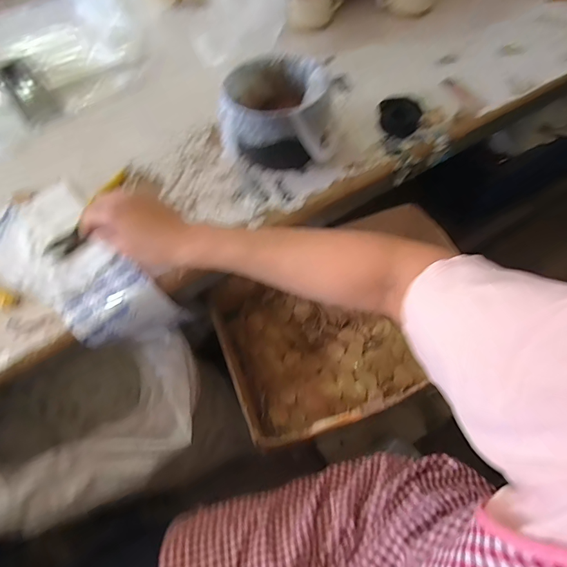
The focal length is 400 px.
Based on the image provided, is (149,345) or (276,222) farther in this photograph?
(149,345)

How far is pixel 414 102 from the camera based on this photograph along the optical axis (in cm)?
64.3

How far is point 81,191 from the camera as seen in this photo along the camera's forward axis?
61.0 centimetres

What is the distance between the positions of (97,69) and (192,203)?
1.395 ft

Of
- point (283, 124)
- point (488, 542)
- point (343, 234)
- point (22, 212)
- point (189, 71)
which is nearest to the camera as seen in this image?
point (488, 542)

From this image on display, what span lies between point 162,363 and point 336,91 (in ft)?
1.850

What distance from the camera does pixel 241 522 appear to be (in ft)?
1.553

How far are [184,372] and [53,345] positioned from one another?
0.708 feet

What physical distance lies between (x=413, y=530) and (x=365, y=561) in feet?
0.191

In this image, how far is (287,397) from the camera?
703 mm

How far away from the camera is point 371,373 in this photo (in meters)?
0.690

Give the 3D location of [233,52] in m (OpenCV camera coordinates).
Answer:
(-0.090, -0.416, 0.721)

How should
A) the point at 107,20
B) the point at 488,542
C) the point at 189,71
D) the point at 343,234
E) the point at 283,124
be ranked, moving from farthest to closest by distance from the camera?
the point at 107,20
the point at 189,71
the point at 283,124
the point at 343,234
the point at 488,542

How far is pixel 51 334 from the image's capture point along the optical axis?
1.578 feet

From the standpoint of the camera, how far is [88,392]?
726 millimetres

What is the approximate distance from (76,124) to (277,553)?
2.423ft

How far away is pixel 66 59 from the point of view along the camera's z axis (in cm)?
77.7

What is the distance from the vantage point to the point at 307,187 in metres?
0.583

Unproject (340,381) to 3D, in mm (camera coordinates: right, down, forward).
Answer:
(100, 172, 702)

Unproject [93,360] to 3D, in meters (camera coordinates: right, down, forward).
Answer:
(-0.341, 0.138, 0.718)

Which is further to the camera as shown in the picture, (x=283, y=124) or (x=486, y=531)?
(x=283, y=124)

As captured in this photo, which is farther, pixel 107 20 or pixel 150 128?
pixel 107 20

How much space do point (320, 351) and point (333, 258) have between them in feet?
1.280
